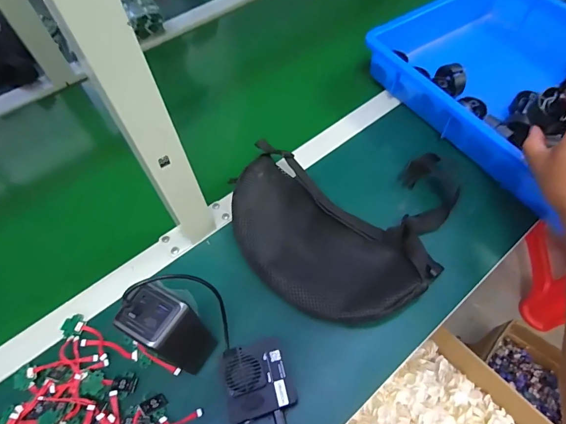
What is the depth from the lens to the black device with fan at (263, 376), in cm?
39.3
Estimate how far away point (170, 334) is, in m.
0.343
